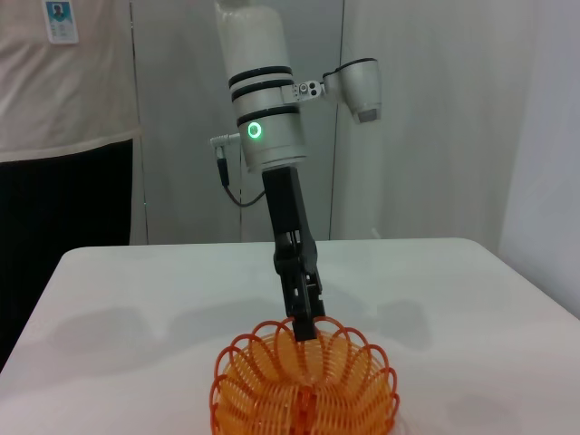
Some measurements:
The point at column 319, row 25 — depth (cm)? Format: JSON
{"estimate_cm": 196.1}

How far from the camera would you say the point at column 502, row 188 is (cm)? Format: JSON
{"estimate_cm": 87.9}

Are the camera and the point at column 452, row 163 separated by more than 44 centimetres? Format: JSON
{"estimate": true}

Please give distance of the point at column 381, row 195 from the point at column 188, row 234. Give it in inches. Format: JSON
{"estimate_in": 34.1}

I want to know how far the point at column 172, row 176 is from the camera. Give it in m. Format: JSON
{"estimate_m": 1.977}

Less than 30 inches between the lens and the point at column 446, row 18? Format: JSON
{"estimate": false}

